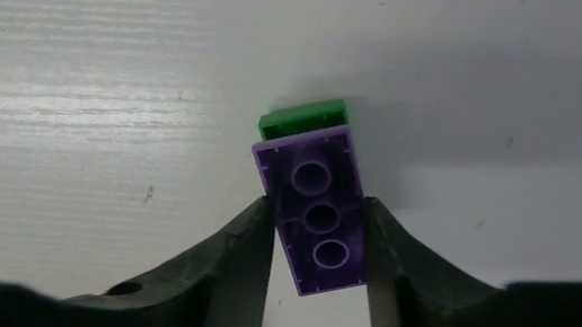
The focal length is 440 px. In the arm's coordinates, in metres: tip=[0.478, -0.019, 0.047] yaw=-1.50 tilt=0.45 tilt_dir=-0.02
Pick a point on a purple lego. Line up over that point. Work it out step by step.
Purple lego: pixel (309, 175)
Spot straight below the gripper: (316, 202)
Offset right in the picture ≈ -0.002 m
Offset up in the picture ≈ 0.009 m
Picture right, in the arm's axes = (cos(yaw), sin(yaw)) = (cos(-1.50), sin(-1.50)) = (0.071, -0.997)
Picture up, in the arm's axes = (-sin(yaw), cos(yaw)) = (0.997, 0.071)
Move = offset right × picture right + offset up × picture up = -0.002 × (0.071, -0.997) + 0.009 × (0.997, 0.071) = (0.009, 0.003) m
Goal = tip + move = (0.478, -0.019) + (0.009, 0.003) = (0.487, -0.016) m
Length of the move = √(0.009² + 0.003²) = 0.009 m
Lined up before moving (within 0.02 m)? 0.009 < 0.02, so yes
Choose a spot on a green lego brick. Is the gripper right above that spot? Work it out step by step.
Green lego brick: pixel (315, 116)
Spot straight below the gripper: (316, 202)
Offset right in the picture ≈ 0.001 m
Offset up in the picture ≈ 0.024 m
Picture right, in the arm's axes = (cos(yaw), sin(yaw)) = (cos(-1.50), sin(-1.50)) = (0.071, -0.997)
Picture up, in the arm's axes = (-sin(yaw), cos(yaw)) = (0.997, 0.071)
Move = offset right × picture right + offset up × picture up = 0.001 × (0.071, -0.997) + 0.024 × (0.997, 0.071) = (0.024, 0.001) m
Goal = tip + move = (0.478, -0.019) + (0.024, 0.001) = (0.502, -0.018) m
Length of the move = √(0.024² + 0.001²) = 0.024 m
Lined up (within 0.02 m)? 0.024 ≥ 0.02, so no
